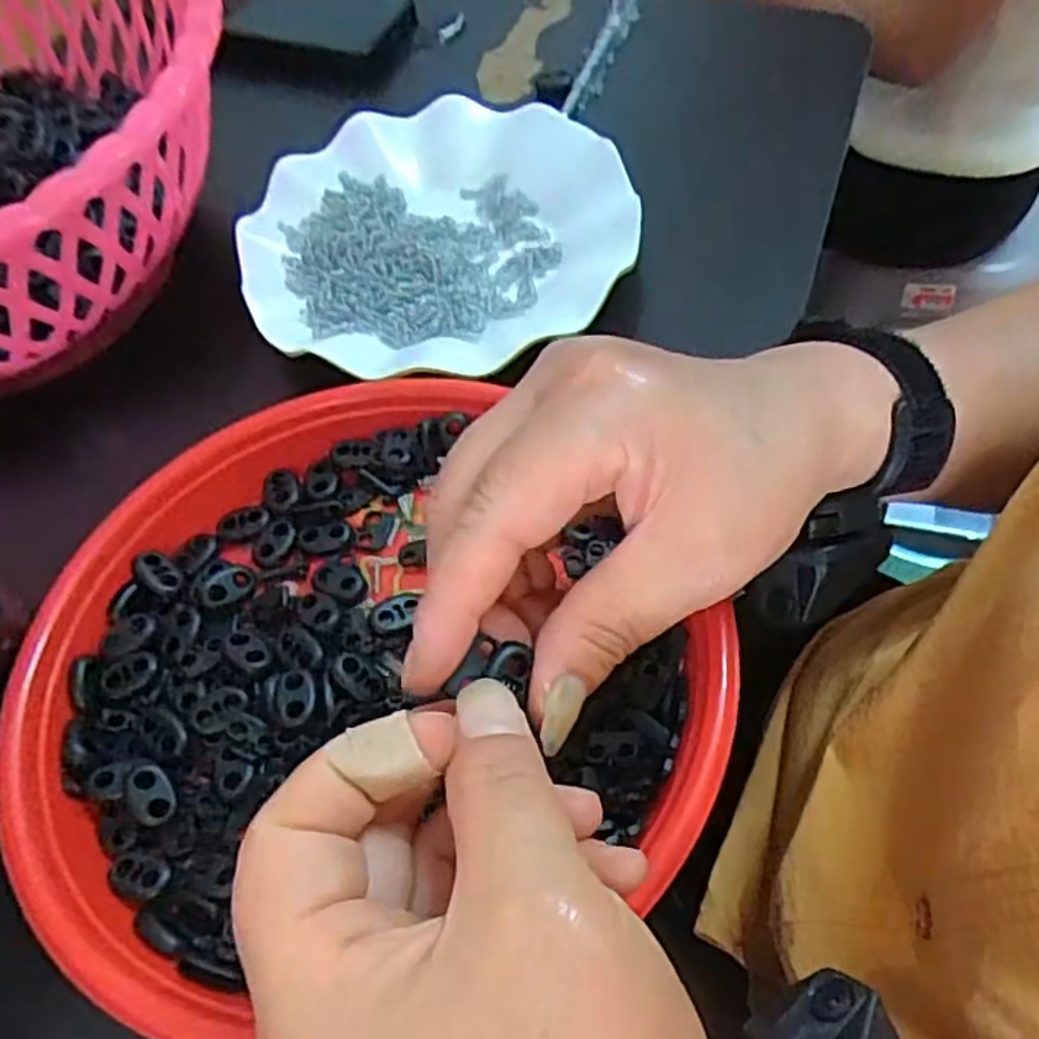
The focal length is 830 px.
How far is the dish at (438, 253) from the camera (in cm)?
40.8
